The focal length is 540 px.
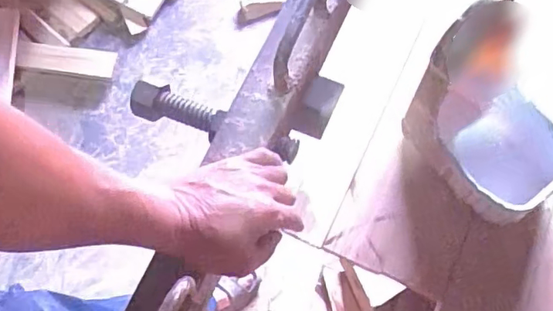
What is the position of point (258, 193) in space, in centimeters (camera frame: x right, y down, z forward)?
(-1.6, 3.3, 47.4)

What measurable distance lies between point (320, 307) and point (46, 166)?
0.969 metres

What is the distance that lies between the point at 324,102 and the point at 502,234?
251 millimetres

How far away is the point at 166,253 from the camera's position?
45.8cm

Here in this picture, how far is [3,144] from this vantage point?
0.308 meters

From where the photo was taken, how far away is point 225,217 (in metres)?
0.463

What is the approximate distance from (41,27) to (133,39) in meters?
0.244

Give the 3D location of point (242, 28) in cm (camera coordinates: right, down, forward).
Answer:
(-9.2, -34.9, 148.0)

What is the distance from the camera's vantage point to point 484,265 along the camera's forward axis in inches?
21.08

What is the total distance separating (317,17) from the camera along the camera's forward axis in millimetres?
566

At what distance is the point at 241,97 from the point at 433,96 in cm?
19.4

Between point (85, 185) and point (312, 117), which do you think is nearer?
point (85, 185)

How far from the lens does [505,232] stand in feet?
1.766

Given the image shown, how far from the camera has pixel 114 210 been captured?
39.6 centimetres

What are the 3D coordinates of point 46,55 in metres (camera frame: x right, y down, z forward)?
(-0.625, -0.272, 1.465)

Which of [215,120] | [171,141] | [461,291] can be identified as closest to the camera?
[461,291]

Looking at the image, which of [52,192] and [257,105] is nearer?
[52,192]

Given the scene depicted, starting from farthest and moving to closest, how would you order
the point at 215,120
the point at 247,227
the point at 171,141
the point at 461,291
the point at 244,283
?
the point at 171,141
the point at 244,283
the point at 215,120
the point at 461,291
the point at 247,227

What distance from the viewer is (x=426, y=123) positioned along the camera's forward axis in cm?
49.1

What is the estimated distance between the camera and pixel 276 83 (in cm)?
53.4

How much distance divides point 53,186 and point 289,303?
3.128 ft

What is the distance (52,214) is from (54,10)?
4.621 ft

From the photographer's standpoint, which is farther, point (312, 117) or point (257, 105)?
point (312, 117)
